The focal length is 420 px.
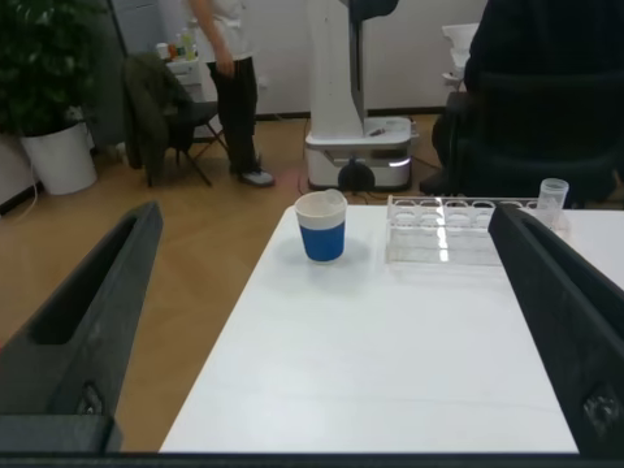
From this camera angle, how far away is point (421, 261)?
63.0 centimetres

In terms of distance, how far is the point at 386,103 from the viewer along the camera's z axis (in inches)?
139.84

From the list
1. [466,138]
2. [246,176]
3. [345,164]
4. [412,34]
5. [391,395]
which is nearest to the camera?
[391,395]

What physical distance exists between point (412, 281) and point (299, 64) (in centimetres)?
315.8

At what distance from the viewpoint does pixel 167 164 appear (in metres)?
2.947

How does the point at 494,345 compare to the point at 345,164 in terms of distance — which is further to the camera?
the point at 345,164

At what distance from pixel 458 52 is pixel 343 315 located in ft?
5.540

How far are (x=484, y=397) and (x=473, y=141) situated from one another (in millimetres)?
1076

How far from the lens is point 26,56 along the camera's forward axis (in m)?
2.130

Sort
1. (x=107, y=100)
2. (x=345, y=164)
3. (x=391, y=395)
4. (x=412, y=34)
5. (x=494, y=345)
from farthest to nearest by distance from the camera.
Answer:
1. (x=412, y=34)
2. (x=107, y=100)
3. (x=345, y=164)
4. (x=494, y=345)
5. (x=391, y=395)

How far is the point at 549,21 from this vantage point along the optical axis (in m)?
1.061

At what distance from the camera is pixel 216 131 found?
3.156m

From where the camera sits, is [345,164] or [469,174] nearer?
[469,174]

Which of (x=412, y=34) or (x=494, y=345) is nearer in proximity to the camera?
(x=494, y=345)

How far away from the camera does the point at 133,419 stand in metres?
1.252

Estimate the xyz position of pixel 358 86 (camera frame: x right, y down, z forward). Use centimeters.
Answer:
(23.2, -74.7, 213.2)

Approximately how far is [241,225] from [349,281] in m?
1.608

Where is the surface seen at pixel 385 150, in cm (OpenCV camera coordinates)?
(39.1, -44.9, 226.6)

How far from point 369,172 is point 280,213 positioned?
0.533 metres

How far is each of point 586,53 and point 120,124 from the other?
2965mm

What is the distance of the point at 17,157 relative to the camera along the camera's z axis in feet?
8.552

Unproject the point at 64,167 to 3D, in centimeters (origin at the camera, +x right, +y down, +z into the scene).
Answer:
(-157.8, -42.7, 258.7)

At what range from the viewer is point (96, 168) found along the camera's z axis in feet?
9.960
